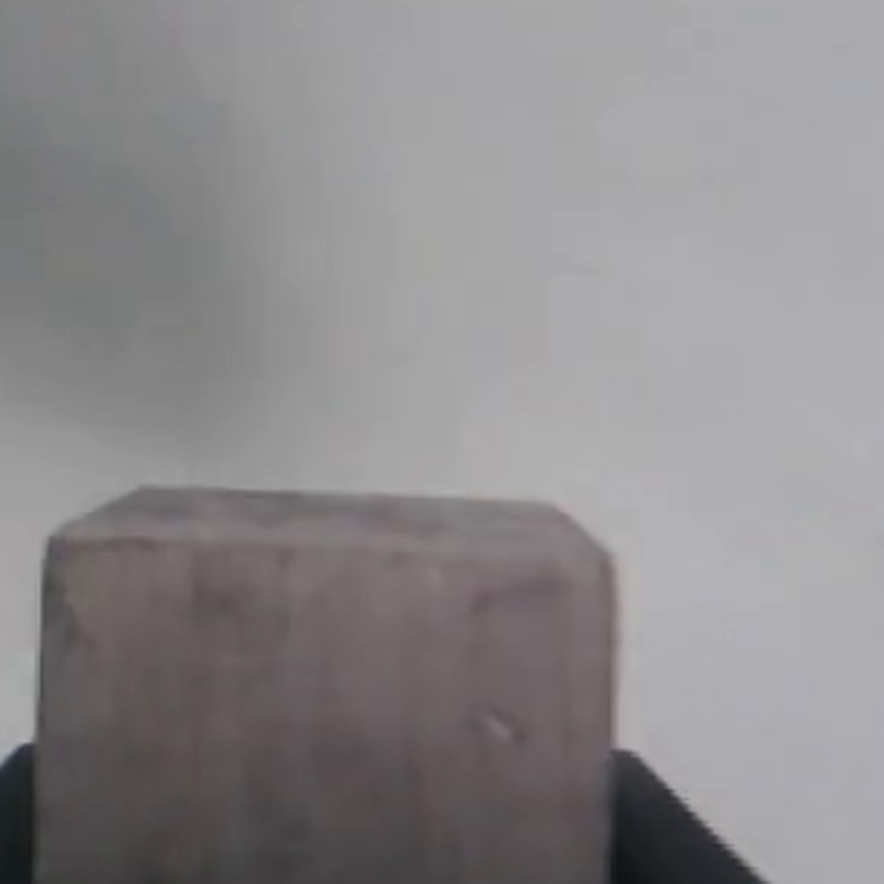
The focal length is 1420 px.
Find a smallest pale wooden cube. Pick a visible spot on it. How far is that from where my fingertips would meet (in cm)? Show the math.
Where the fingertips would meet: pixel (311, 834), depth: about 12.0 cm
Smallest pale wooden cube: pixel (326, 744), depth: about 8.7 cm
Forward = object depth - fingertip depth = 8.7 - 12.0 = -3.3 cm
Right of the fingertips: about 0.1 cm
Down from the fingertips: about -1.4 cm
Straight-line distance = sqrt(forward^2 + right^2 + down^2) = sqrt((-3.3)^2 + 0.1^2 + (-1.4)^2) = 3.6 cm
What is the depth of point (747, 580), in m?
0.17
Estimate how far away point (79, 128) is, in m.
0.18
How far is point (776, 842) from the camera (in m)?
0.17
